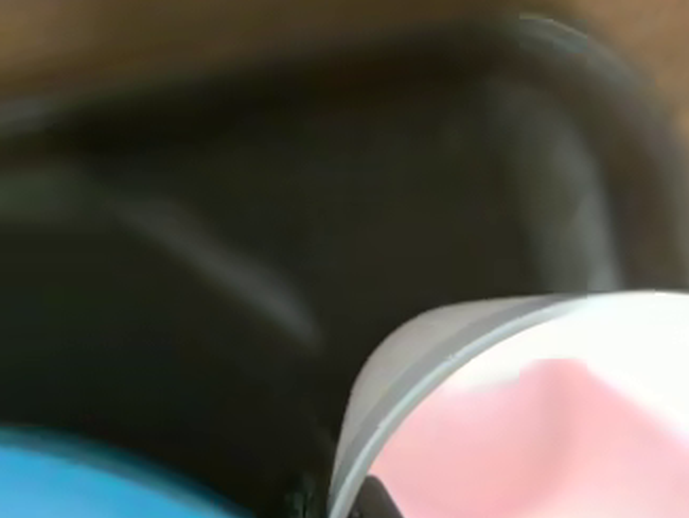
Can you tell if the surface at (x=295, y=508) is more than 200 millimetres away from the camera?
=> no
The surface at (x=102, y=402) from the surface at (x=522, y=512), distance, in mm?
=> 95 millimetres or so.
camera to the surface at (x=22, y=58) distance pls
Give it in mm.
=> 152 millimetres.
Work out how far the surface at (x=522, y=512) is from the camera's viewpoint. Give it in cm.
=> That's 13.6 centimetres.
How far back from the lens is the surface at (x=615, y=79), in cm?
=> It's roughly 16.9 centimetres from the lens.
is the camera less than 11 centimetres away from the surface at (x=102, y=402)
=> no
